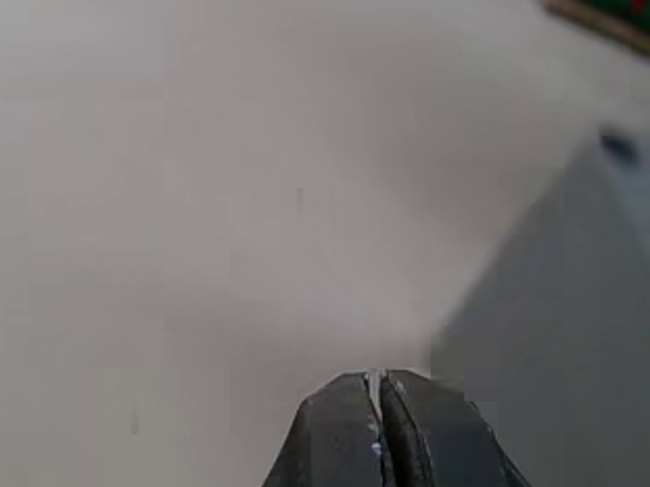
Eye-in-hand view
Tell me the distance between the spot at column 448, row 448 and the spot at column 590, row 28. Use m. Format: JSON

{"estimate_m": 0.229}

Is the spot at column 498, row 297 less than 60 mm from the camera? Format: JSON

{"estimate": false}

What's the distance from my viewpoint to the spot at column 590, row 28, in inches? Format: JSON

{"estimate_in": 10.6}

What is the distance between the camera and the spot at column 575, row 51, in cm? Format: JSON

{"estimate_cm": 25.8}

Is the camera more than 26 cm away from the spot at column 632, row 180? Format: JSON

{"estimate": false}

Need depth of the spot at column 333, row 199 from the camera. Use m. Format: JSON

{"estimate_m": 0.173}

